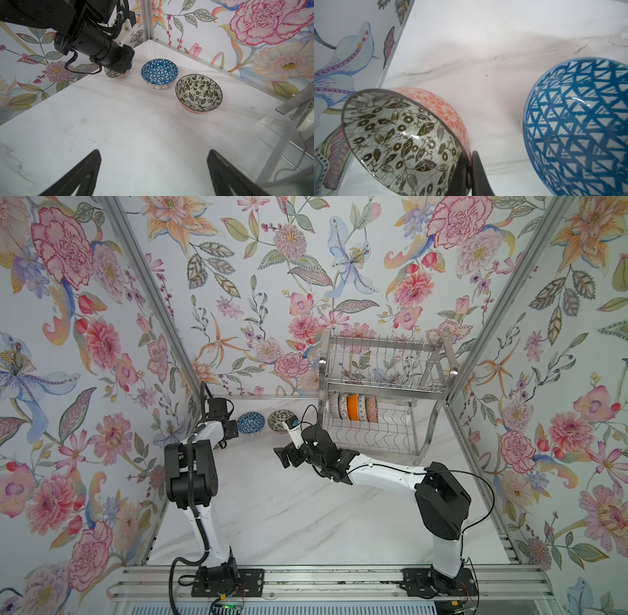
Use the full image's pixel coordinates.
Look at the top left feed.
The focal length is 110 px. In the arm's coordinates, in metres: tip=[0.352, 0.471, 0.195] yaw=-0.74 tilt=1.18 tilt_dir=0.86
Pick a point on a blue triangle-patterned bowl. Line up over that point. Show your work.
Blue triangle-patterned bowl: pixel (160, 73)
Where the gripper would land: (156, 178)
Offset right in the image ≈ 0.019 m
Offset up in the image ≈ 0.286 m
Image right, in the arm's axes = (cos(yaw), sin(yaw)) = (cos(-0.74), sin(-0.74)) = (0.738, -0.674)
Image up, in the arm's axes = (-sin(yaw), cos(yaw)) = (0.674, 0.738)
Move = offset right · image right + offset up · image up = 0.019 · (0.738, -0.674) + 0.286 · (0.674, 0.738) = (0.207, 0.198) m
Goal = tip + move = (0.352, 0.471) + (0.207, 0.198) = (0.559, 0.669) m
Length of the move = √(0.207² + 0.198²) = 0.286 m
Already lined up (within 0.02 m)? 0.286 ≥ 0.02, so no
